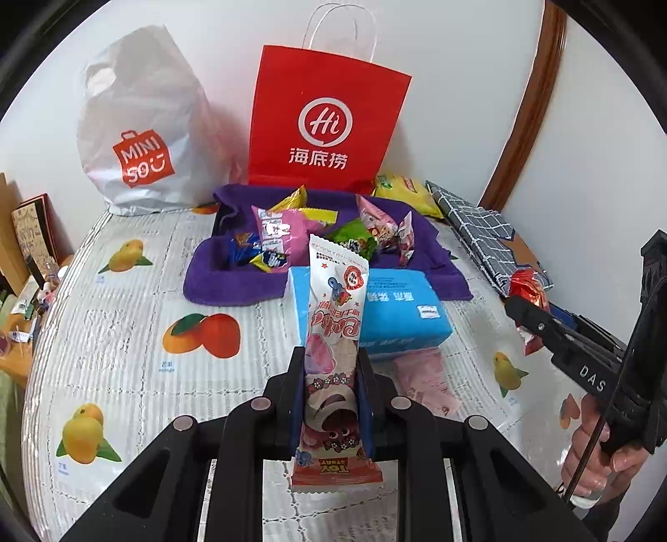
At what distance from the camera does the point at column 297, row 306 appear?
Close to 8.2 in.
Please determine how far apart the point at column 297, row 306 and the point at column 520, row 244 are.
Somewhere around 24.2 in.
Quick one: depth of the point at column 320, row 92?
I'd estimate 11.5 in.
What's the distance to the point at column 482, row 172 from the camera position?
The camera is 23.4 in from the point at column 482, row 172.
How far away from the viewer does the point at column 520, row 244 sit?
It's roughly 20.3 in from the lens.
